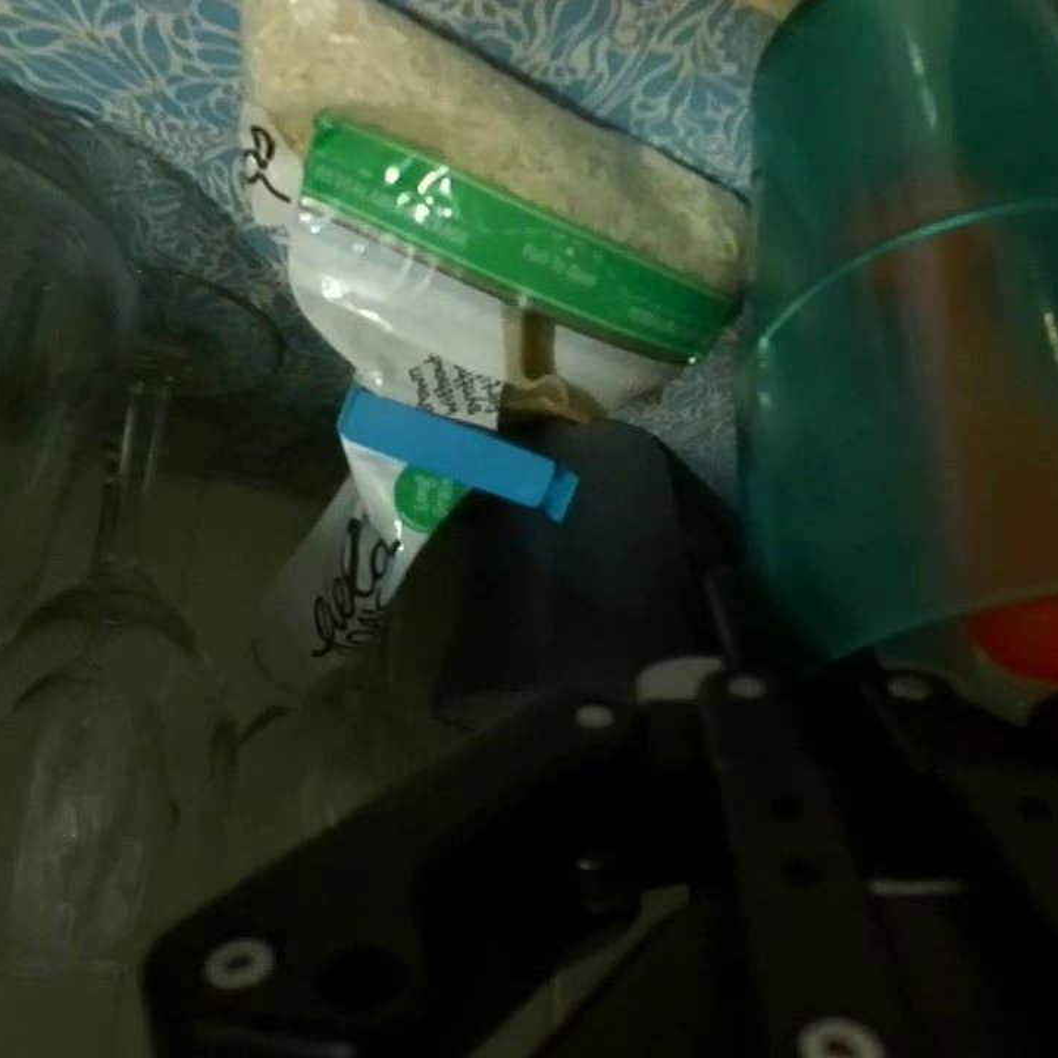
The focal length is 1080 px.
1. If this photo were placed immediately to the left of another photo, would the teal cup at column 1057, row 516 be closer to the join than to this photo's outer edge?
Yes
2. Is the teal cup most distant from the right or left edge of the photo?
Left
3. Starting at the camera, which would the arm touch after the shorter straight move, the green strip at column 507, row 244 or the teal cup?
The teal cup
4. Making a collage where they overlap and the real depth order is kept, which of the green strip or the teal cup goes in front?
The teal cup
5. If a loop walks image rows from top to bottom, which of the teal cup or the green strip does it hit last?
The teal cup
